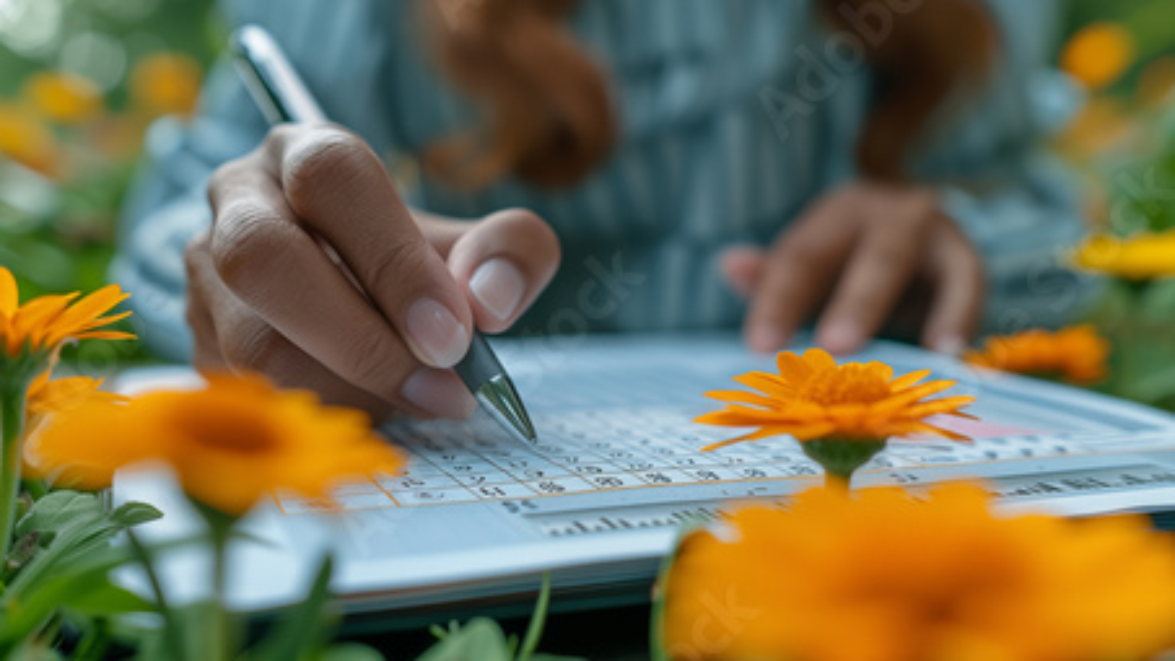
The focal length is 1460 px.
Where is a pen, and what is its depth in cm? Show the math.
Pixel: (307, 110)
Endpoints: (239, 32), (530, 436)
Apparent size = sqrt((530 - 239)^2 + (436 - 32)^2) = 498 px
Physical size ≈ 12.5 cm
Distance from the camera = focal length * physical size / apparent size = 1460 * 12.5 / 498 = 36.6 cm
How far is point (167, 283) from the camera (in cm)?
46.4
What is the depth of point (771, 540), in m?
0.161
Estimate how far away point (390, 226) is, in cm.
29.6
